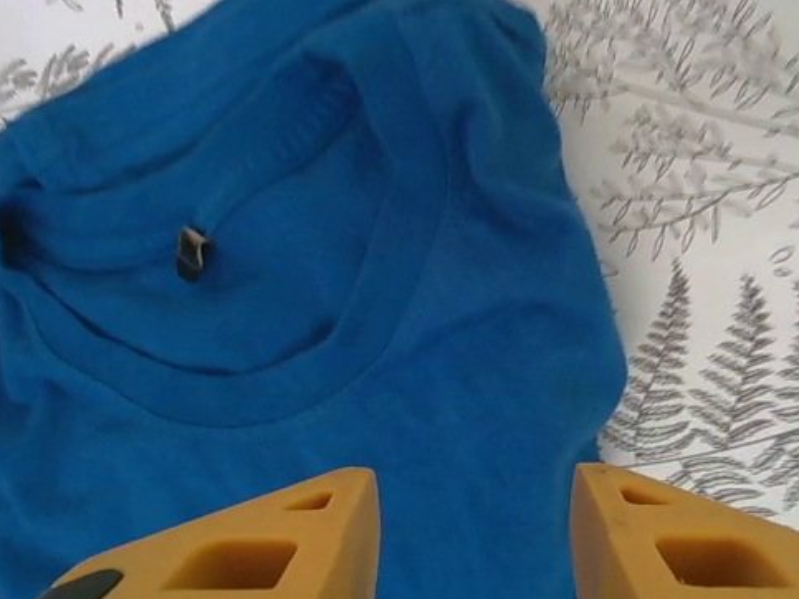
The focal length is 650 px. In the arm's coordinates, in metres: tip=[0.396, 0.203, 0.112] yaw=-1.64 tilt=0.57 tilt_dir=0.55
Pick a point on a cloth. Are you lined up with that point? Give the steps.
Cloth: pixel (272, 313)
Spot straight below the gripper: (578, 396)
Error right in the image ≈ -0.097 m
Error up in the image ≈ 0.018 m
Image right, in the arm's axes = (cos(yaw), sin(yaw)) = (cos(-1.64), sin(-1.64)) = (-0.069, -0.998)
Image up, in the arm's axes = (-sin(yaw), cos(yaw)) = (0.998, -0.069)
Move = error right × image right + error up × image up = -0.097 × (-0.069, -0.998) + 0.018 × (0.998, -0.069) = (0.025, 0.096) m
New position = tip + move = (0.396, 0.203) + (0.025, 0.096) = (0.421, 0.299) m
Length of the move = √(0.025² + 0.096²) = 0.099 m
Lined up (within 0.02 m)? 0.099 ≥ 0.02, so no
